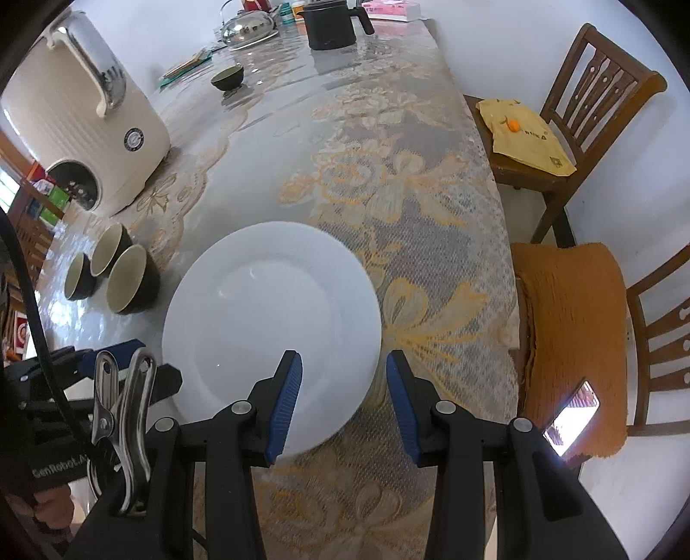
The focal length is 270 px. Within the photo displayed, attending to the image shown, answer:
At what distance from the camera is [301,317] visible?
0.512ft

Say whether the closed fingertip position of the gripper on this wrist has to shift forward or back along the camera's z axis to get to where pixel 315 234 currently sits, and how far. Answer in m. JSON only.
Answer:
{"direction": "forward", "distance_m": 0.035}

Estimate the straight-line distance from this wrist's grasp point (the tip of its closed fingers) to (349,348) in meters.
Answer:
0.012

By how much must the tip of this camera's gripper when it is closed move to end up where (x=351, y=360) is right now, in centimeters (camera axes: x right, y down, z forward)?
(0.2, 0.1, 0.8)

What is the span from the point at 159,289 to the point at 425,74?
1.316ft

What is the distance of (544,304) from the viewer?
0.388 m

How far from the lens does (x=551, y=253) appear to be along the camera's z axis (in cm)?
44.3

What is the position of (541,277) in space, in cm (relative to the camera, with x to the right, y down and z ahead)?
(37.8, -2.5, 41.2)

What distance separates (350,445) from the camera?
0.130 m

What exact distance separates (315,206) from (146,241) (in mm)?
183

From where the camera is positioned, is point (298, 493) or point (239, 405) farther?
point (298, 493)

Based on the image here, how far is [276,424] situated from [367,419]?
0.076 meters

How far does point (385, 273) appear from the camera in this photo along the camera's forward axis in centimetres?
16.4

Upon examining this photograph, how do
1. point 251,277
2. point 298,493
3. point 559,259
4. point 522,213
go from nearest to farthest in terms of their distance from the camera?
point 298,493 → point 251,277 → point 559,259 → point 522,213

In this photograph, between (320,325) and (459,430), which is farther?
(320,325)

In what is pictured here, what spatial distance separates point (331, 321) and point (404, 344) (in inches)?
1.72

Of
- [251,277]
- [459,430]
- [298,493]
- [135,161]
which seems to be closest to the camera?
[459,430]

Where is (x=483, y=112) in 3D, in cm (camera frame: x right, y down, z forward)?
(45.9, -58.7, 64.6)

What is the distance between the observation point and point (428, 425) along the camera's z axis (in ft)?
0.231

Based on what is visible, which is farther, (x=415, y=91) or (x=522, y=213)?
(x=522, y=213)

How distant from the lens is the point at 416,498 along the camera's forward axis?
0.370 feet

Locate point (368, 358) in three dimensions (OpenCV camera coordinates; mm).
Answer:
(12, 36, 134)

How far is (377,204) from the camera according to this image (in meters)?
0.184

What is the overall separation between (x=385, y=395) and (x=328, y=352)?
0.131 ft

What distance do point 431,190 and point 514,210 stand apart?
1.097m

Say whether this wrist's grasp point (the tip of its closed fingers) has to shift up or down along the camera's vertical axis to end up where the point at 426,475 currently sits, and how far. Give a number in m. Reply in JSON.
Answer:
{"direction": "down", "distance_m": 0.068}

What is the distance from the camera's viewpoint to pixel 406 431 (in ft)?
0.249
